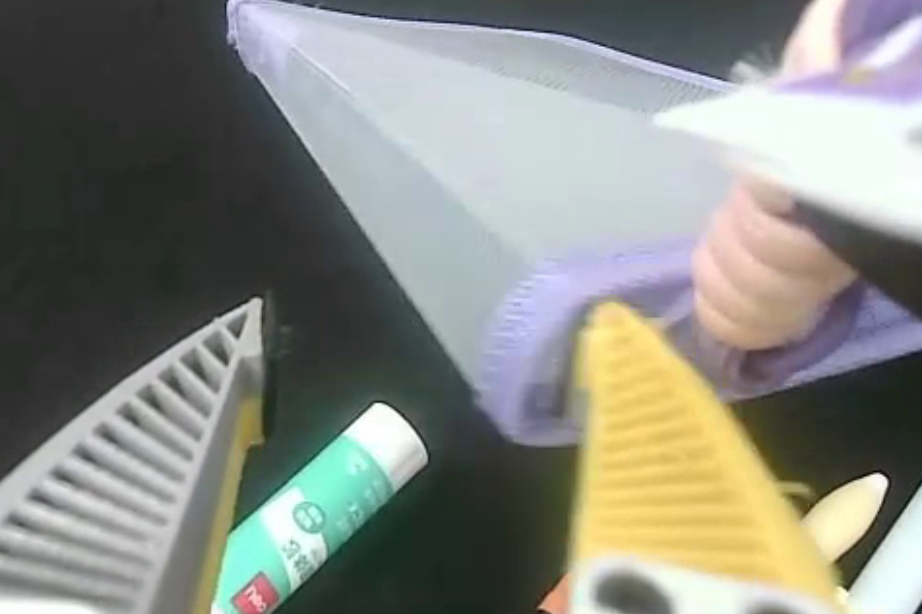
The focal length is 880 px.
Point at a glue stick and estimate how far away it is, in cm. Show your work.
Location: (279, 545)
Edge pixels: (265, 503), (322, 561)
Size in the image = √((322 - 265)² + (561 - 503)²) = 81 px
True size ≈ 1.9 cm
Depth = focal length × true size / size in the image = 880 × 1.9 / 81 = 20.6 cm
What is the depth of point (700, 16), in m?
0.37
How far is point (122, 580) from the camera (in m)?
0.08
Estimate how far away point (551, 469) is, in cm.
23.1
